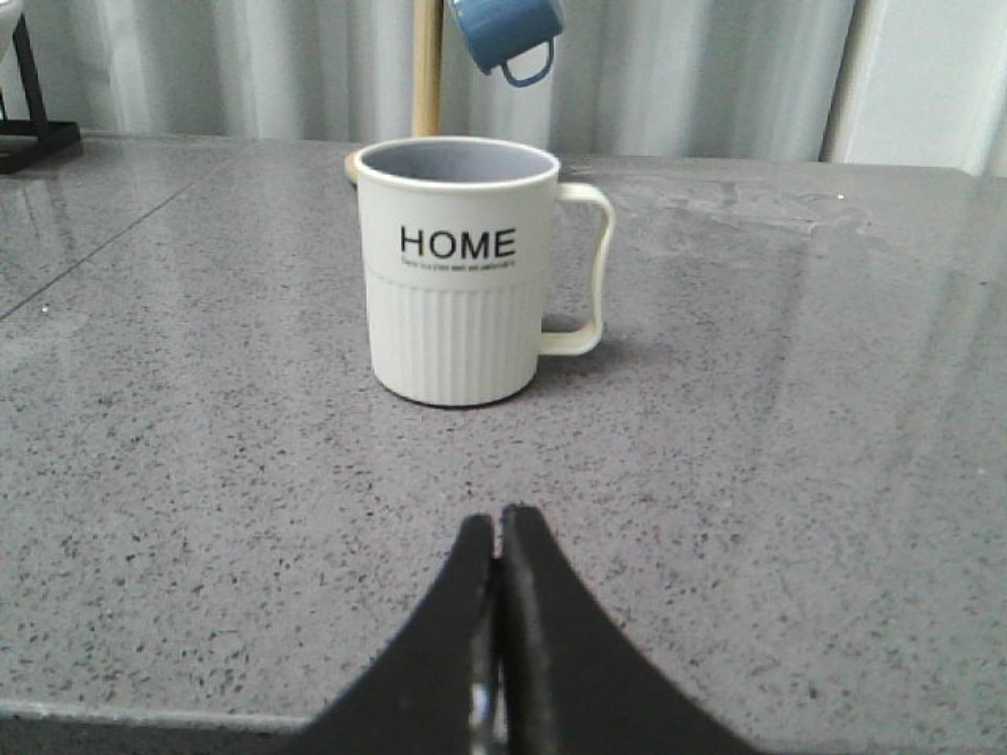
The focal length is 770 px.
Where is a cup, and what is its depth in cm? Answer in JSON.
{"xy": [457, 208], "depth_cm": 28.2}
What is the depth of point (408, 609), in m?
0.228
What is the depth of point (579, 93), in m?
0.770
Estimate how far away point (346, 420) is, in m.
0.316
